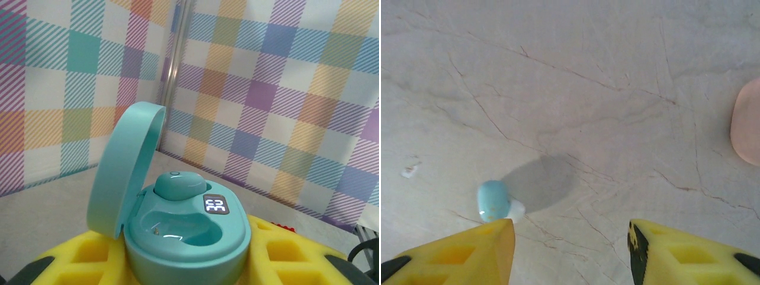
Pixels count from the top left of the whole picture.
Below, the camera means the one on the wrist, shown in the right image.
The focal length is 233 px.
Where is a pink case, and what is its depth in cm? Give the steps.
Pixel: (745, 121)
Edge pixels: (744, 85), (744, 160)
Span in pixels = 160 - 85 = 75 px
Actual span ≈ 4.7 cm
Distance from the camera = focal length × actual span / span in pixels = 233 × 4.7 / 75 = 14.6 cm
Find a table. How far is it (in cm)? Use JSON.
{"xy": [576, 71], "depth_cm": 14.2}
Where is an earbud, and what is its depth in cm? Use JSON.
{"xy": [494, 201], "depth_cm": 11.9}
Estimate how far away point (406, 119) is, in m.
0.129
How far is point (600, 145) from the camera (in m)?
0.139
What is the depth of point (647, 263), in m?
0.072
